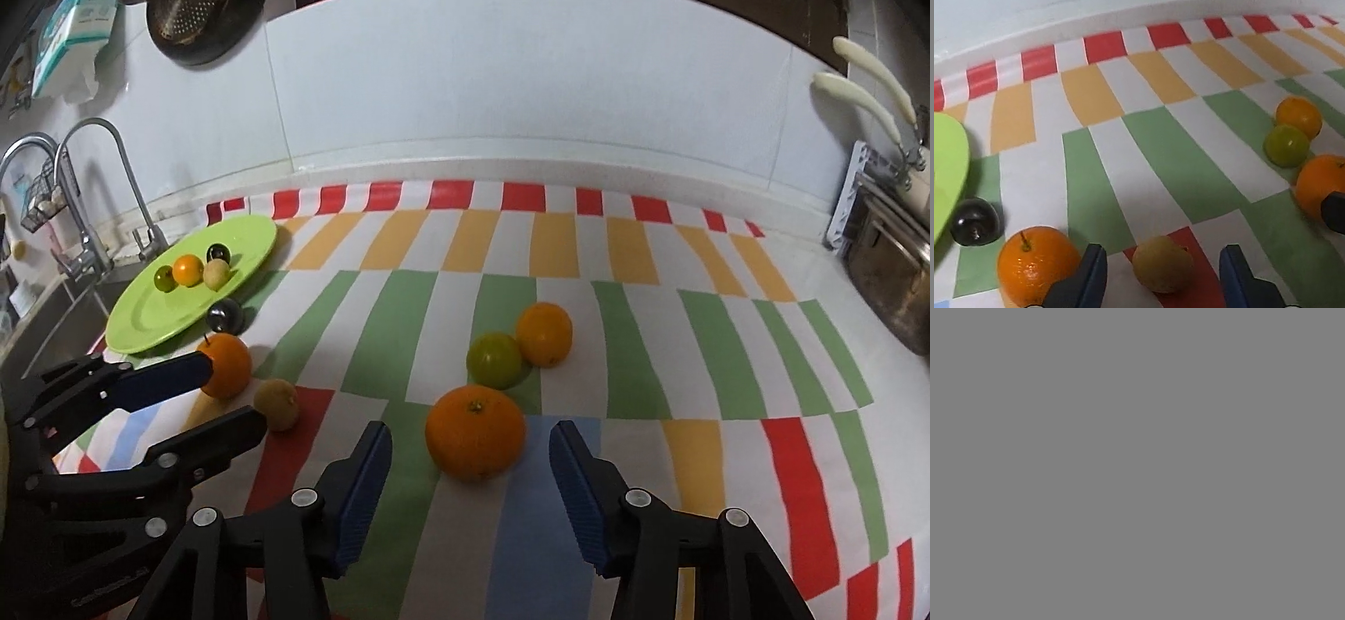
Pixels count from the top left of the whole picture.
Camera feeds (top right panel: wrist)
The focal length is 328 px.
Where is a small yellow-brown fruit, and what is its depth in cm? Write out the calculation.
Position in the image: (1162, 265)
Endpoints: (1136, 246), (1188, 286)
Size in pixels = √((1188 - 1136)² + (286 - 246)²) = 66 px
Real size ≈ 2.9 cm
Depth = focal length · real size / size in pixels = 328 · 2.9 / 66 = 14.4 cm
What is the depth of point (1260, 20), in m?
0.391
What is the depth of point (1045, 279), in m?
0.124
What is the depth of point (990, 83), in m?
0.301
